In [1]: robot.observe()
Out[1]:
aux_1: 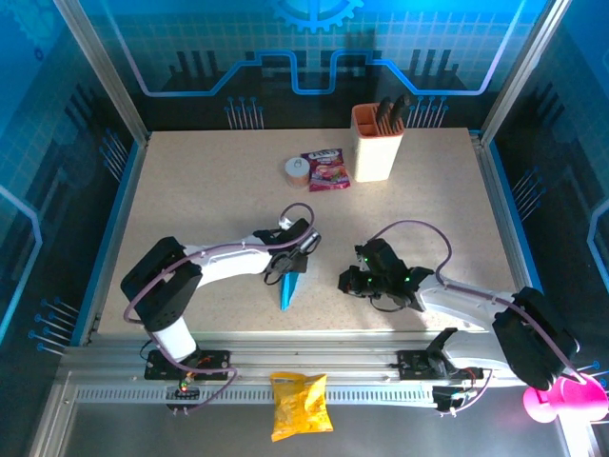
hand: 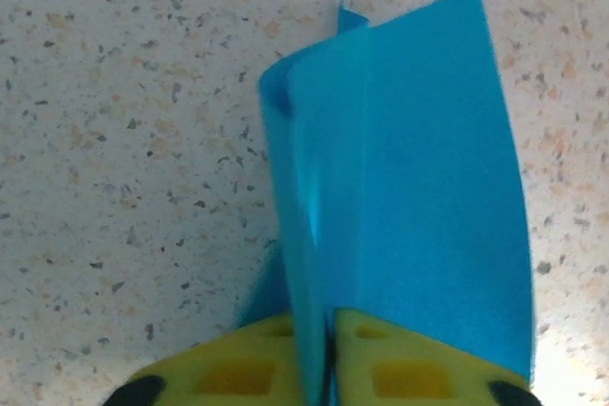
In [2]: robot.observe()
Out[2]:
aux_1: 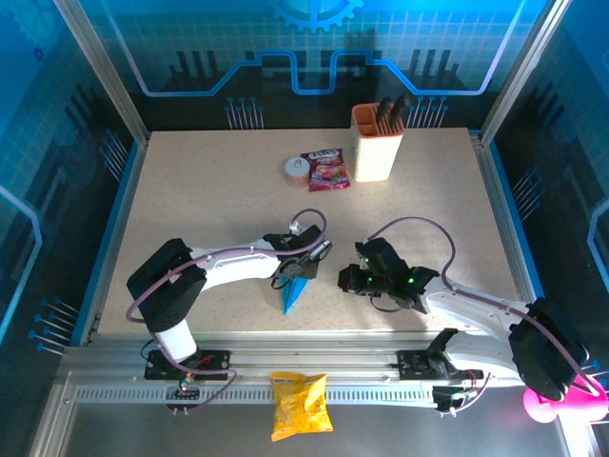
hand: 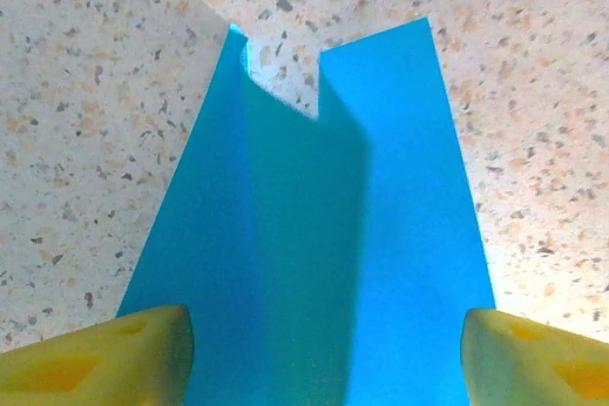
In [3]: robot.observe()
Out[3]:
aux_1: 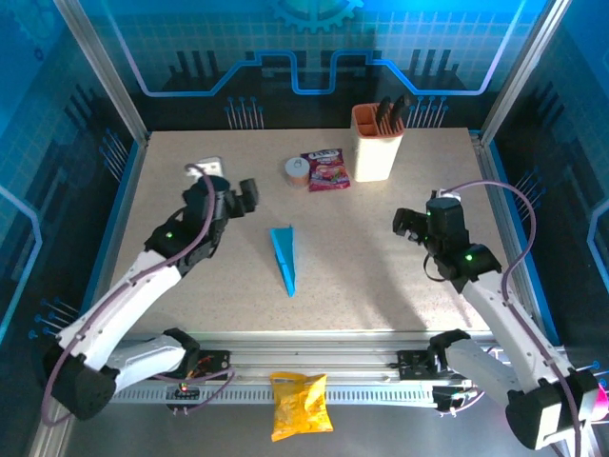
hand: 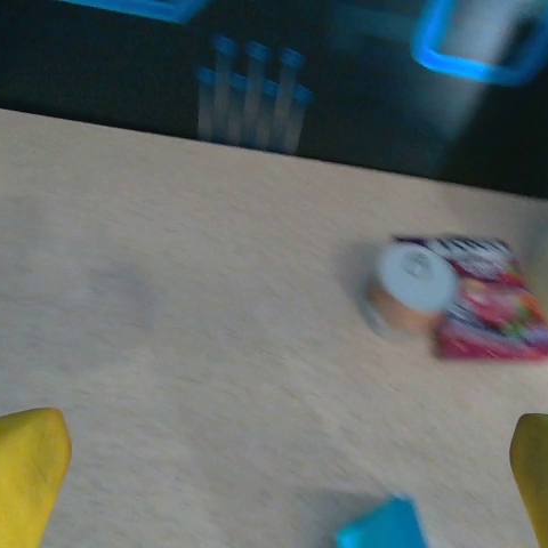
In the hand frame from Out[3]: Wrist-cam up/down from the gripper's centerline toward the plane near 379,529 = Down
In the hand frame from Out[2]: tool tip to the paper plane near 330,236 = 0.034m
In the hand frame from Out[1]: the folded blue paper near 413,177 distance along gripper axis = 0.036m
